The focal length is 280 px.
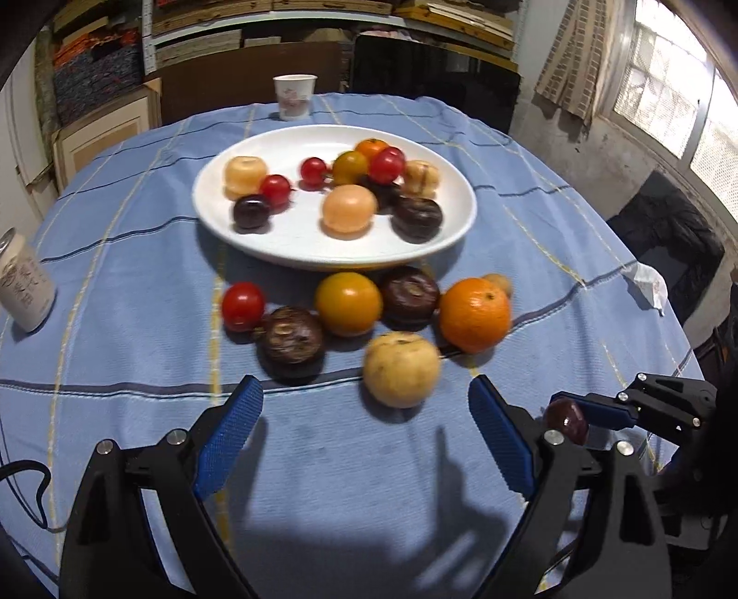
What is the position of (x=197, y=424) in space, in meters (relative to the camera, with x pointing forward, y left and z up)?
(0.077, 0.056, -0.040)

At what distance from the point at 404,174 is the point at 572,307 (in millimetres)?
202

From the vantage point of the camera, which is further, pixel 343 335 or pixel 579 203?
pixel 579 203

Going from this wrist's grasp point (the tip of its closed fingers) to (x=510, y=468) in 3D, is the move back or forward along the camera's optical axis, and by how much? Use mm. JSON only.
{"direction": "back", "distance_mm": 62}

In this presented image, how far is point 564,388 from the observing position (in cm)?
16.2

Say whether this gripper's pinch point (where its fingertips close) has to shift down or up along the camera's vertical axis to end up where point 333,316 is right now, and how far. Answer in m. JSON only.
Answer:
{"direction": "up", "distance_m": 0.028}

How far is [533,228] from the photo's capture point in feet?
0.92

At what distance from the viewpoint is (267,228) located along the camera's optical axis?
0.693 ft

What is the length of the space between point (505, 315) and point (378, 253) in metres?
0.10

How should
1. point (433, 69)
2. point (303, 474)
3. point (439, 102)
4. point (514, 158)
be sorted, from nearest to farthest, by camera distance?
point (303, 474) < point (514, 158) < point (439, 102) < point (433, 69)

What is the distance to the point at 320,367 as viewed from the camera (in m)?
0.15

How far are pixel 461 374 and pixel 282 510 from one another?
129mm

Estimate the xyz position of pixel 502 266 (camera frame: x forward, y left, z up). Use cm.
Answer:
(22.7, -12.1, 3.3)

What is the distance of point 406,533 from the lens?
10.5 centimetres

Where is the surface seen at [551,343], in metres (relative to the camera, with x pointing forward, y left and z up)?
(0.185, -0.146, -0.031)

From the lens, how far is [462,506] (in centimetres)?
11.5

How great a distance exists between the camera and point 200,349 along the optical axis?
0.504 ft

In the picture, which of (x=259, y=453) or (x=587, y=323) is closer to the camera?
(x=259, y=453)

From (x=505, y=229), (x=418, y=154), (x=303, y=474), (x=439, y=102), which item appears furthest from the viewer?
(x=439, y=102)

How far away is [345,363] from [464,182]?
0.21 meters

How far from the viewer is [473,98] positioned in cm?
114.8

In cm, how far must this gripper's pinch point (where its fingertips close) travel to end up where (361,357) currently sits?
3.6

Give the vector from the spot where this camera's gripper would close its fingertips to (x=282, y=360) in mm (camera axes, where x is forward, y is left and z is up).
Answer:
(9, 42, 6)

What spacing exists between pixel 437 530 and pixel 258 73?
1.43 m

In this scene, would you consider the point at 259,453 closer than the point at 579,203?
Yes

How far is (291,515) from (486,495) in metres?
0.10

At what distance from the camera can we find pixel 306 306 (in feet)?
0.60
